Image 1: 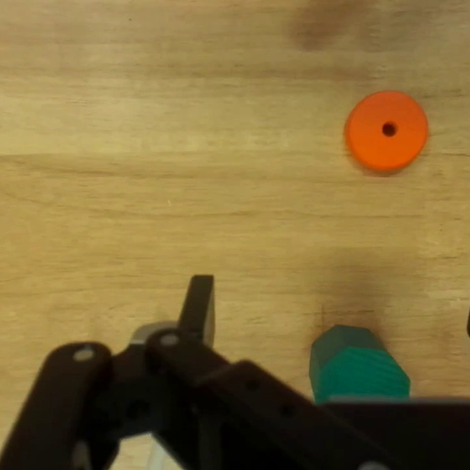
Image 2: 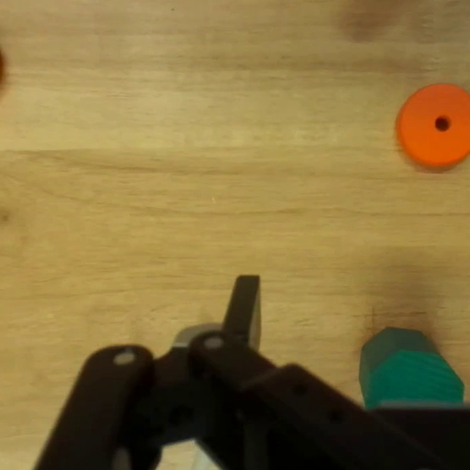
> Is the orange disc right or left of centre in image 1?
right
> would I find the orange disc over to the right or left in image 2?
right
